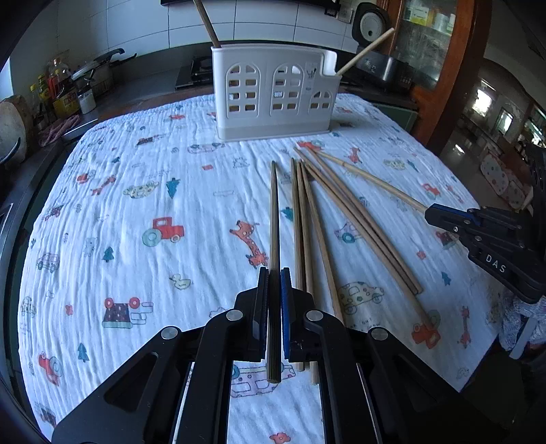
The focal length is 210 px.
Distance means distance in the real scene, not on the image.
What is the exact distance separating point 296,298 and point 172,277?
12.1 centimetres

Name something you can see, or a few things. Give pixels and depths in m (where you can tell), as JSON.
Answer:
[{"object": "cloth-covered desk", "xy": [143, 191], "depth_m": 0.216}, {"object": "dark chopstick", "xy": [274, 212]}]

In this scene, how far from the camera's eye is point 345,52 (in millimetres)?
920

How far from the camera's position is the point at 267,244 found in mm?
189

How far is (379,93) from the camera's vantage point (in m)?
0.719

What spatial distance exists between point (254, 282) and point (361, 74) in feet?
3.702

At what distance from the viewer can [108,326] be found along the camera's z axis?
0.120 m

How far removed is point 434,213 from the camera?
16.4cm

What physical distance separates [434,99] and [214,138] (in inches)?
42.71

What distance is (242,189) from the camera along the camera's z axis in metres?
0.229

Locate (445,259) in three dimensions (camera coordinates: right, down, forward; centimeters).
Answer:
(20.7, 4.7, 19.1)

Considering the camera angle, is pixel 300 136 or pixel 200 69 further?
pixel 200 69

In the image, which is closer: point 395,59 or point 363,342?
point 363,342

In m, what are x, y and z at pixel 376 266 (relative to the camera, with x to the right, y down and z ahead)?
(0.096, 0.044, 0.182)

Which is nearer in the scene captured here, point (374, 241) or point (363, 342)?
point (363, 342)

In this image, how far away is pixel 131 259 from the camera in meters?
0.163

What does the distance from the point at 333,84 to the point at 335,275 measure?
0.273m

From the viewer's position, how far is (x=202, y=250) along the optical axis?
17.8cm
